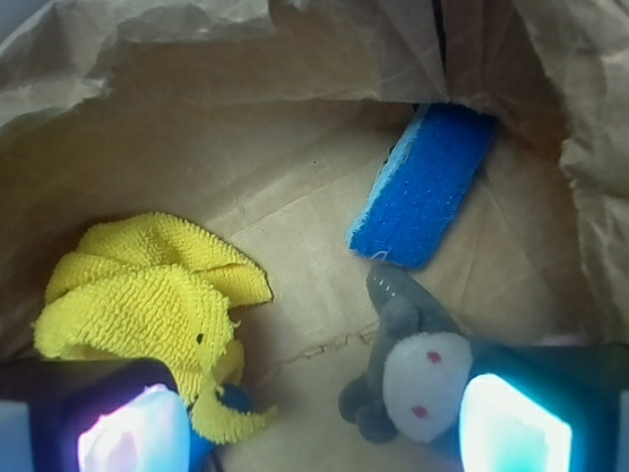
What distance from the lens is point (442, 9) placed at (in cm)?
7.6

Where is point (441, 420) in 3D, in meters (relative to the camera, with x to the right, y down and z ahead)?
(0.035, 0.050, 0.099)

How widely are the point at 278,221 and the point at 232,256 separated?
0.085ft

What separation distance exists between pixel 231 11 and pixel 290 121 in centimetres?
7.9

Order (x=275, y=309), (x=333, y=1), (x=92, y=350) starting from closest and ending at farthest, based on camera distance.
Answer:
(x=333, y=1), (x=92, y=350), (x=275, y=309)

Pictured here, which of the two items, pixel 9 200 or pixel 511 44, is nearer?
pixel 511 44

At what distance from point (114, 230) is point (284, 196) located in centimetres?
7.2

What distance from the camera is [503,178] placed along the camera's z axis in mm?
153

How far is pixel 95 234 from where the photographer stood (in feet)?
0.475

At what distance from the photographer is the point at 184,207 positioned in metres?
0.168

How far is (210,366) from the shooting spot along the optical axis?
0.114m

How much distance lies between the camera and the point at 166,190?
0.163 m

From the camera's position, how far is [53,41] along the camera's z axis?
9.1 centimetres

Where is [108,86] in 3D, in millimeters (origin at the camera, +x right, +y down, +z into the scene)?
(-60, -44, 106)

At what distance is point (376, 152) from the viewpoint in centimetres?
16.9

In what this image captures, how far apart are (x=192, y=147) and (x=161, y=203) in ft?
0.096

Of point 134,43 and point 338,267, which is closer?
point 134,43

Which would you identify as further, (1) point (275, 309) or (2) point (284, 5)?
(1) point (275, 309)

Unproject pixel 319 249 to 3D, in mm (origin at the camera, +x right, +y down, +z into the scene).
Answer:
(2, 6, 163)

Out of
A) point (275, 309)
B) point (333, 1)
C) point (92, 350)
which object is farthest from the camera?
point (275, 309)

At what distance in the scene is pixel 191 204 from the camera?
0.168 m

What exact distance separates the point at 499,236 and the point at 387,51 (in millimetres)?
97

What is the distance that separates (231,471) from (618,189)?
0.162 meters
